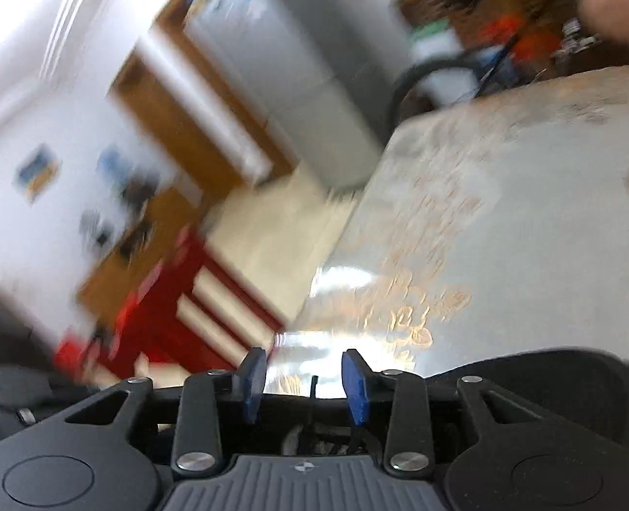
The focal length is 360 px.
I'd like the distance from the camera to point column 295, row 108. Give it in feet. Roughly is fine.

6

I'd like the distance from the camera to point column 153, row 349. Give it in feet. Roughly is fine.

2

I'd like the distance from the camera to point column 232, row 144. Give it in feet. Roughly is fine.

10

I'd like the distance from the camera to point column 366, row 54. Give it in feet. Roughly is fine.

6

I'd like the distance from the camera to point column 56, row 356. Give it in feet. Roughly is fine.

8

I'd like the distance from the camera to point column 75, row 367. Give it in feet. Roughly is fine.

8

